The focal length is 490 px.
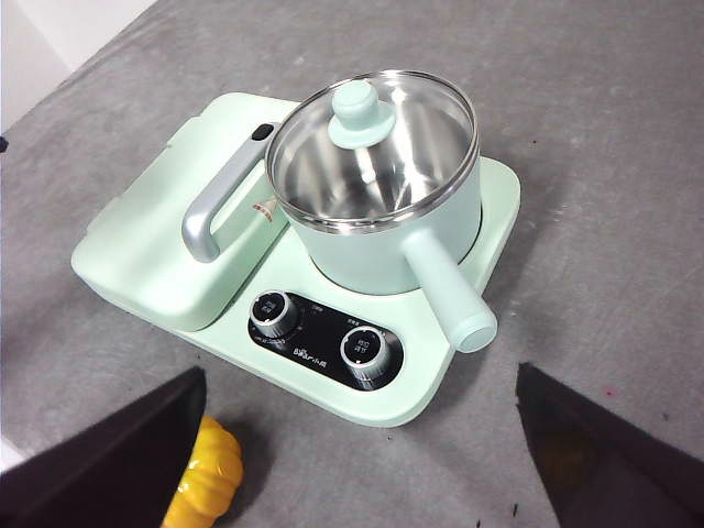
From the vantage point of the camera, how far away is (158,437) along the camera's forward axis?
9.9 centimetres

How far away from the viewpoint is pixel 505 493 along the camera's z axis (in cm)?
34.0

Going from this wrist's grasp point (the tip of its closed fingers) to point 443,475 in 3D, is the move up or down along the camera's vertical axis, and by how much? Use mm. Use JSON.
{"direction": "down", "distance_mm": 123}

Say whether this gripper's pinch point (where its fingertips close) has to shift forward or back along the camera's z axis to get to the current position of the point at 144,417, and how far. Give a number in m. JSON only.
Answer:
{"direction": "back", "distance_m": 0.029}

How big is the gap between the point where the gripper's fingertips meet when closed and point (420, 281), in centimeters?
20.8

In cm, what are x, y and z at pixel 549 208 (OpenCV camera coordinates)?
(17.7, -5.1, 46.7)

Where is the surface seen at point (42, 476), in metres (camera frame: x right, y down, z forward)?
(-0.048, 0.033, 0.075)

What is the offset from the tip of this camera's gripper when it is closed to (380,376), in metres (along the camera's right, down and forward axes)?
(0.012, 0.051, 0.225)

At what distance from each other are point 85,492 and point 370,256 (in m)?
0.28

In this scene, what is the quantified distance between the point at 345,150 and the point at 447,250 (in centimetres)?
10.5

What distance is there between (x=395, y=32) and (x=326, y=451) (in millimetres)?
575

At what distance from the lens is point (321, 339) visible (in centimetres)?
37.8

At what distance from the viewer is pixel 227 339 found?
1.314 feet

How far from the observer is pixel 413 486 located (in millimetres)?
356

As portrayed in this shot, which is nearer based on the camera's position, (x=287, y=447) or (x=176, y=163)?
(x=287, y=447)

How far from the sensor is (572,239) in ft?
1.45

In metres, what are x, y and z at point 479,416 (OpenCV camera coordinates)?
(0.089, 0.116, 0.374)

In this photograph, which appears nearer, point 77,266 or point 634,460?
point 634,460

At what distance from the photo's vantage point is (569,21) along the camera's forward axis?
622mm

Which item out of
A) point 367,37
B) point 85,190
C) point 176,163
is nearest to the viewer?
point 176,163

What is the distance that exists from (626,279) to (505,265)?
0.10 meters

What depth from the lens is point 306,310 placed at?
1.301 ft

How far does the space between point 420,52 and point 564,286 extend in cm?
39.8

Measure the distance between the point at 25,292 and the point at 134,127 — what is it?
0.28 metres

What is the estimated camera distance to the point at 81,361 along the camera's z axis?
494mm

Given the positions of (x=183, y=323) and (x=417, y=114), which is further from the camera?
(x=183, y=323)

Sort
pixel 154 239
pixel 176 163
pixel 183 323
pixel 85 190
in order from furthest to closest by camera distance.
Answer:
pixel 85 190 → pixel 176 163 → pixel 154 239 → pixel 183 323
